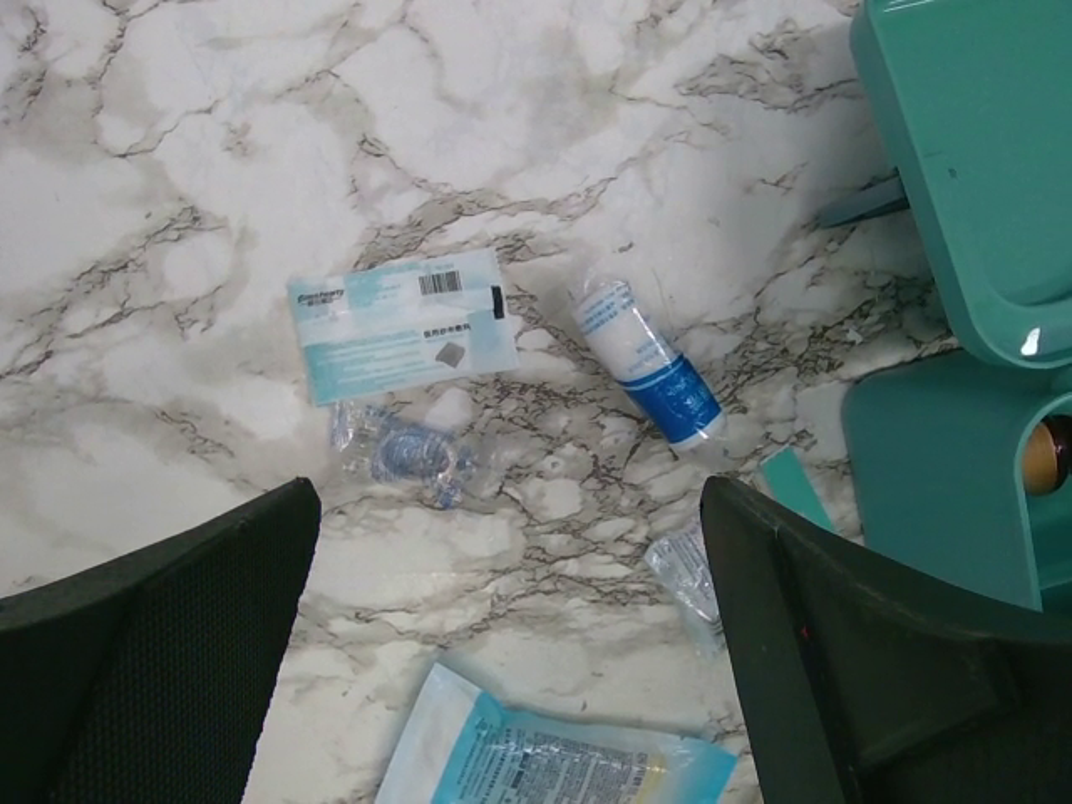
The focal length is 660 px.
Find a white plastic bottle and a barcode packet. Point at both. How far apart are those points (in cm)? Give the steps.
White plastic bottle: pixel (657, 376), depth ≈ 29.3 cm
Barcode packet: pixel (399, 325), depth ≈ 31.5 cm
Offset in the image plane ≈ 12.2 cm
Depth offset = 31.5 - 29.3 = 2.2 cm
Distance = sqrt(offset in the image plane^2 + depth offset^2) = sqrt(12.2^2 + 2.2^2) = 12.4 cm
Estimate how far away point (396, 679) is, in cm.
34.4
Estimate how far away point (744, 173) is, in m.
0.321
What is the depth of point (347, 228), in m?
0.311
